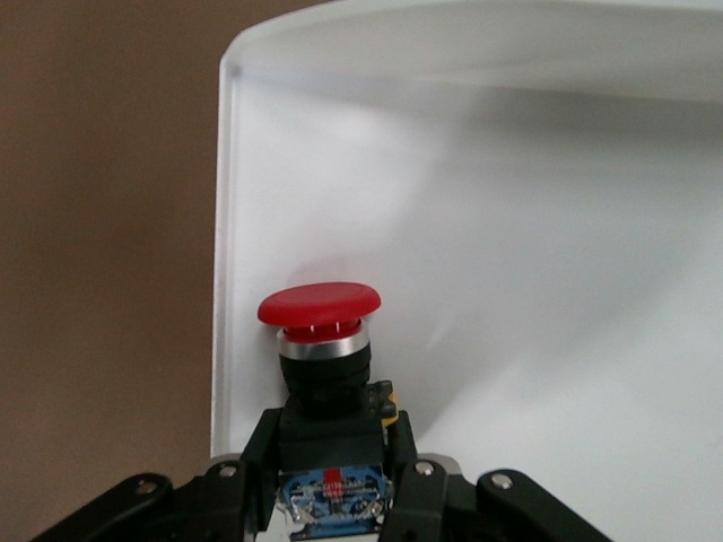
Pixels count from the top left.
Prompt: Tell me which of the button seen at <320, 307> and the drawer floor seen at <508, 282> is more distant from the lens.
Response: The drawer floor.

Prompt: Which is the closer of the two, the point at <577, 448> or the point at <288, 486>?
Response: The point at <288, 486>.

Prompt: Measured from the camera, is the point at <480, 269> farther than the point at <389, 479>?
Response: Yes.

